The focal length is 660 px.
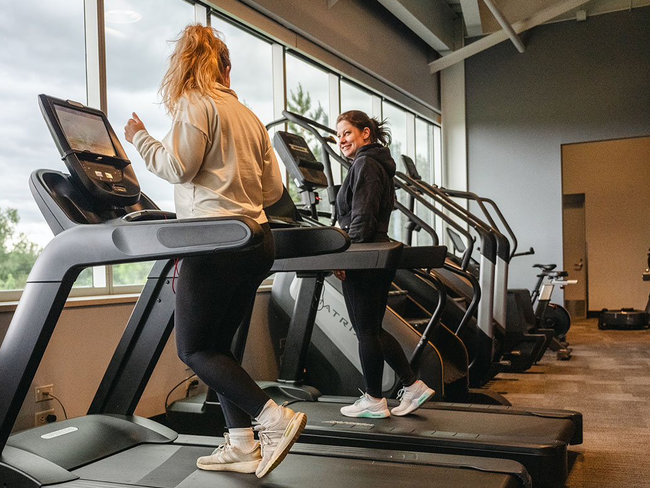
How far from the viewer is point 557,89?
8.84 meters

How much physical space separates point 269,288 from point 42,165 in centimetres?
185

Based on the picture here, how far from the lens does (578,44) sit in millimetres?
8757

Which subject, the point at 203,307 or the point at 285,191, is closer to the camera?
the point at 203,307

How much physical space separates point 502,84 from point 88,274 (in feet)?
23.3

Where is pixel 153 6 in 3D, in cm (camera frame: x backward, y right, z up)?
(-418, -109, 150)

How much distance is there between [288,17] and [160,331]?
345 centimetres

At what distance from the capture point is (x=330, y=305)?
4.05 metres

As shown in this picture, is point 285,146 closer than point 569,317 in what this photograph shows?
Yes

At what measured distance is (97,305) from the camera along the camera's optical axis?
10.9 ft

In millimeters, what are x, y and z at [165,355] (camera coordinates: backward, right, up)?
(-3785, -917, -642)

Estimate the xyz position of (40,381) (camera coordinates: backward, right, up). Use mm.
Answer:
(-2953, -1278, -616)

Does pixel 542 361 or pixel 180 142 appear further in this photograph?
pixel 542 361

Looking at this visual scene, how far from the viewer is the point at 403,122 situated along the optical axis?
8.52 m

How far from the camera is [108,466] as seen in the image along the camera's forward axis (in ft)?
7.49

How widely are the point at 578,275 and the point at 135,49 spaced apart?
870 cm

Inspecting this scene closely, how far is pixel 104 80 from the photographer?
3.62 meters

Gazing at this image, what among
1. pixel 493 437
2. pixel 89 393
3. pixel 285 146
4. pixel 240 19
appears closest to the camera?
pixel 493 437

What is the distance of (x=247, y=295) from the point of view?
2069 millimetres

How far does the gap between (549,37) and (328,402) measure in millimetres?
7089

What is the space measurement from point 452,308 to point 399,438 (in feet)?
6.92

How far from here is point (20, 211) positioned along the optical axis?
10.6ft

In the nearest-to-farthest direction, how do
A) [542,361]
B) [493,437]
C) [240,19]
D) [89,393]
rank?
[493,437]
[89,393]
[240,19]
[542,361]
